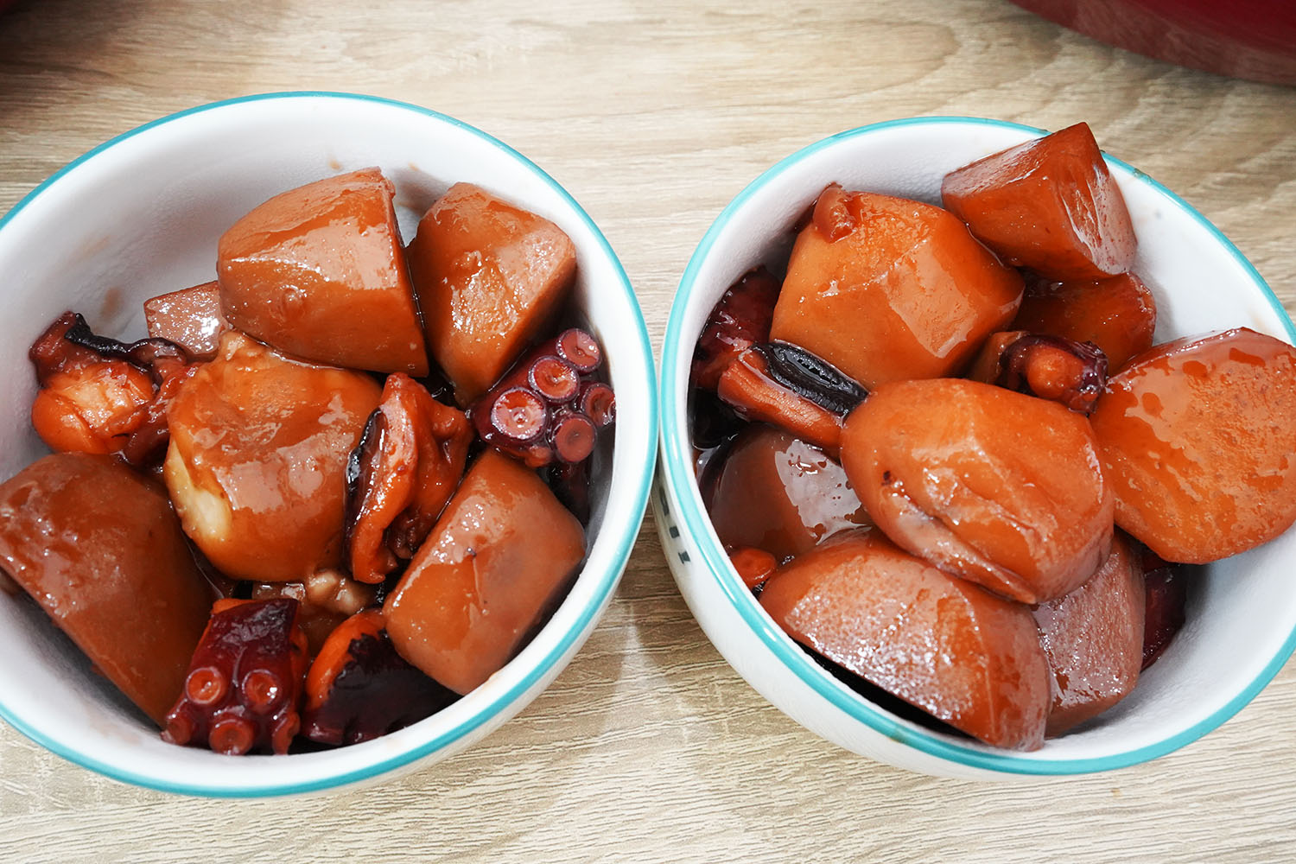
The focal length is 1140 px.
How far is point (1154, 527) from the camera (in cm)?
21.1
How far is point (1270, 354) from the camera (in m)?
0.21
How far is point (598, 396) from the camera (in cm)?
21.7
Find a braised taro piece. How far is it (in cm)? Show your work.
Position in the image: (919, 635)
Endpoints: (787, 565), (1046, 705)
Size in pixels = sqrt((1046 - 787)**2 + (705 - 565)**2) = 294 px
Real size ~ 5.0 cm
Distance = focal length * real size / size in pixels = 1140 * 5.0 / 294 = 19.4 cm
